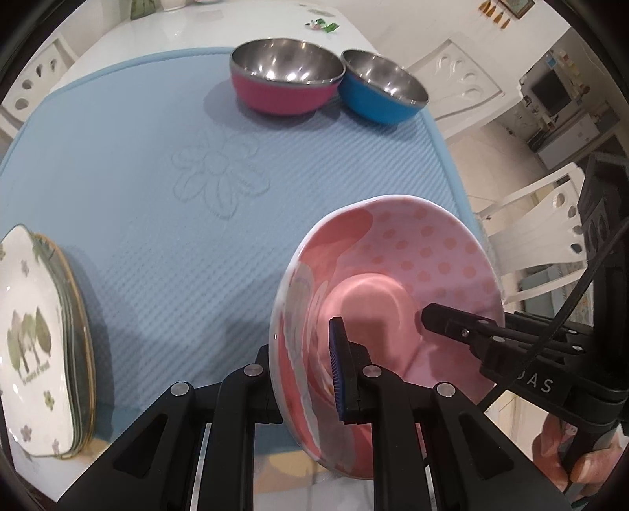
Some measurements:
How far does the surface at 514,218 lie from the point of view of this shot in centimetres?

166

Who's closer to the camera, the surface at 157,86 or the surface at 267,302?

surface at 267,302

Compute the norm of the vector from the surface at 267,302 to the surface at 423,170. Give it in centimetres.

23

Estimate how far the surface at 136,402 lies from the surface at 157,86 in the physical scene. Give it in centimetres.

35

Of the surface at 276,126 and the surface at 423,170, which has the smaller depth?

surface at 276,126

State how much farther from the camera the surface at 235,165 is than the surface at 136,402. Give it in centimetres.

7

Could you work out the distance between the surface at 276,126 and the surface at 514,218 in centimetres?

245

